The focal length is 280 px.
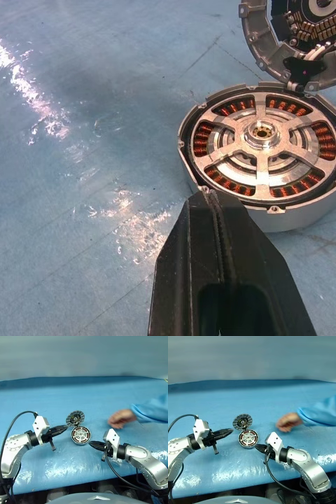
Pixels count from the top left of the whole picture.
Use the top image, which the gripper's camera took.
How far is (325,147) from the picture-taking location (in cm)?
14.6

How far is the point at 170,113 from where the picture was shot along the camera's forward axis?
22.6cm

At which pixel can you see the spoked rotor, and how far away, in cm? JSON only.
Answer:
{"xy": [263, 143], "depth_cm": 15.2}

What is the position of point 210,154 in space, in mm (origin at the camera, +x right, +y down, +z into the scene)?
(24, -8, 155)

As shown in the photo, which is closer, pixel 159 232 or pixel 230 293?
pixel 230 293

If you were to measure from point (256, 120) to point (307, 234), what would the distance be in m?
0.070

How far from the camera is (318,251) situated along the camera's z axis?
0.144 meters

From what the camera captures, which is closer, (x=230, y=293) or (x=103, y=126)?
(x=230, y=293)

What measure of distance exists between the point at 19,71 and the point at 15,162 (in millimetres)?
139

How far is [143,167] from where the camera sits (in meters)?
0.197

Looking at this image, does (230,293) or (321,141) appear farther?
(321,141)

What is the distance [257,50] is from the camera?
0.533 feet

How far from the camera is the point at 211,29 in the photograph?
0.964 ft

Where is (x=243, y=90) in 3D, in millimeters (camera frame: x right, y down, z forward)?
(49, -50, 177)

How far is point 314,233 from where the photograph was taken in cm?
15.1

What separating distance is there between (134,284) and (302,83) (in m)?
0.149

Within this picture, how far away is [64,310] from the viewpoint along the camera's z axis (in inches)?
5.84

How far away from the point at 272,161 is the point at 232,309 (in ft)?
0.339

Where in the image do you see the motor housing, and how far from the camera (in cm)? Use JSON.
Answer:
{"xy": [291, 213], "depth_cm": 13.1}
